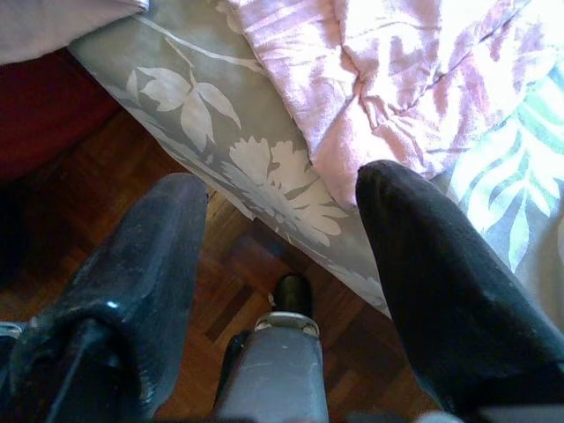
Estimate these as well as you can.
**Could you work out the distance between the grey floral sheet seen at [239, 168] and the spot at pixel [303, 13]? A rough figure will do.**
5 inches or so.

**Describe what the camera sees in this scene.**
Two dark gripper fingers reach into view above the edge of a surface covered in grey fabric with a pale leaf and flower pattern, with a crumpled pink cloth lying on top. Below the edge is a brown wooden floor, and a grey part with a dark tip sticks up at the bottom of the view. Some dark red material is visible on the left.

**What's the length of the vector from the spot at pixel [492, 61] to the spot at pixel [241, 269]? A rough figure will do.**
Roughly 22 inches in a straight line.

**depth from camera for the grey floral sheet seen at [239, 168]
A rough figure will do.**
Somewhere near 11 inches.

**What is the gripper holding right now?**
The gripper isn't holding anything, as the space between its fingers is empty.

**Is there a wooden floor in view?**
Yes, a brown wooden floor can be seen.

